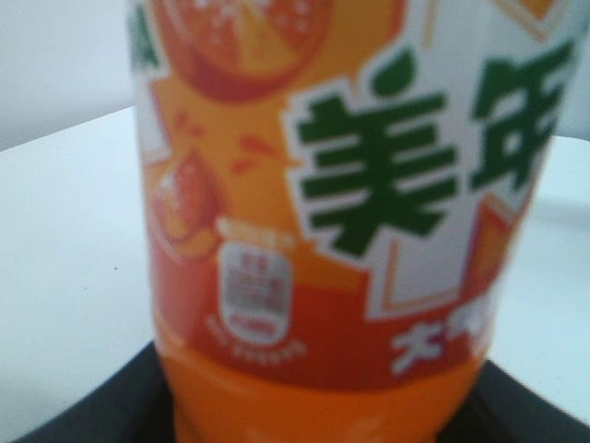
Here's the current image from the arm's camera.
Prompt: Distance of the point at [587, 298] from the lens?
Response: approx. 314 mm

Prompt: Find the distance between the point at [84, 109] and the camera.
Response: approx. 649 mm

Prompt: How far is the point at [29, 295] from me, looking through this camera?
Response: approx. 284 mm

Prompt: Give me the range from the camera to the point at [110, 225].
Response: approx. 363 mm

